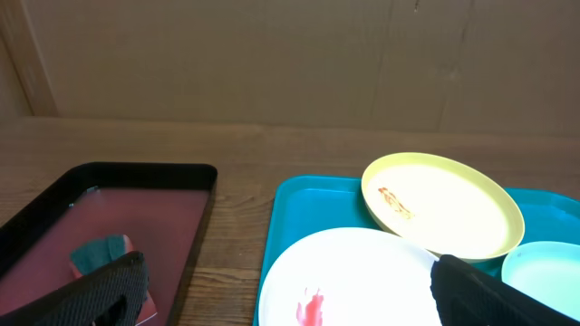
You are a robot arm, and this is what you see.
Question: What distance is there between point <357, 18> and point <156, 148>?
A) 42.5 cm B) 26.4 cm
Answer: A

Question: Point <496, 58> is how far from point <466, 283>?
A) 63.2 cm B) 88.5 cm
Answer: A

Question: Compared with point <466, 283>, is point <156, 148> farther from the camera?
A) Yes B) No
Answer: A

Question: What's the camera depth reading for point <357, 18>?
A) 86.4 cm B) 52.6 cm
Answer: B

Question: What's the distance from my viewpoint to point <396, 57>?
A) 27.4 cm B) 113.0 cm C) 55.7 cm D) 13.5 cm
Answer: C

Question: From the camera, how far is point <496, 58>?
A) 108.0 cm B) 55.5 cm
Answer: B

